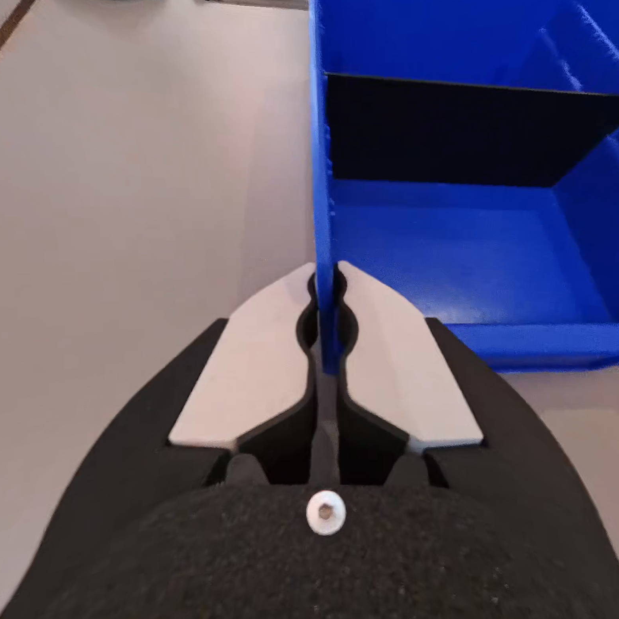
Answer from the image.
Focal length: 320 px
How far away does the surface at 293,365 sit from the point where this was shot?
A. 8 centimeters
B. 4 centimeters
A
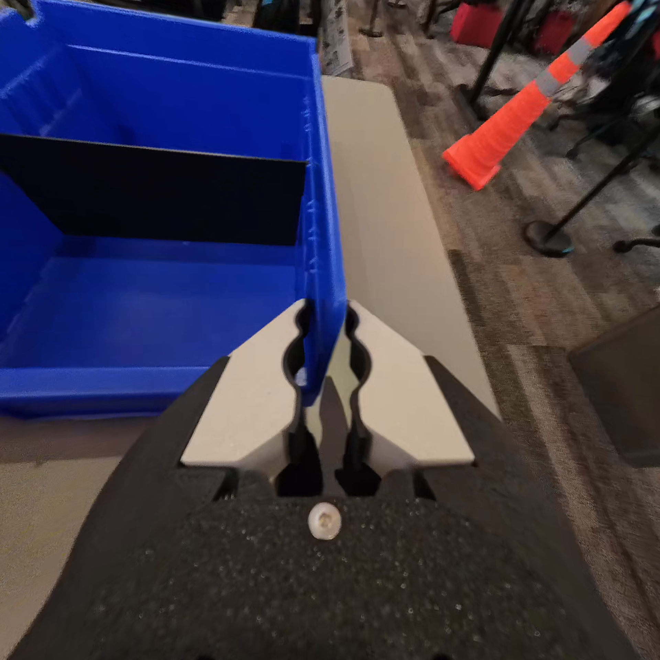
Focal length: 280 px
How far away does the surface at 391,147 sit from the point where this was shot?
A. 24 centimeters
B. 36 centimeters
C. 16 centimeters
B
